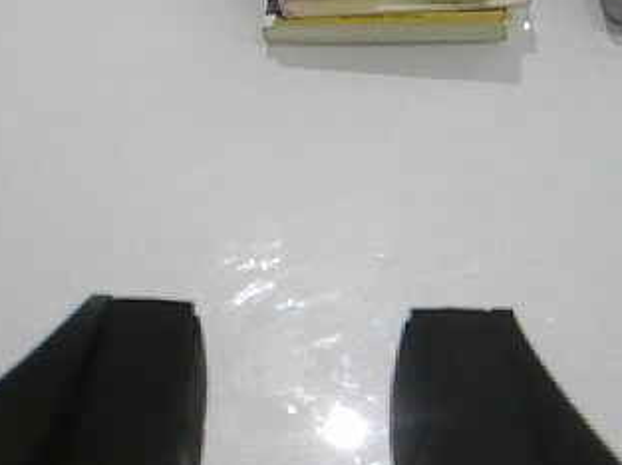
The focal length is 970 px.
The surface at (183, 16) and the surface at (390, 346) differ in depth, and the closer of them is the surface at (390, 346).
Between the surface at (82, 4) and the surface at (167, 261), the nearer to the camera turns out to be the surface at (167, 261).
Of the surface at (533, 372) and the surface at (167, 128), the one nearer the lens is the surface at (533, 372).
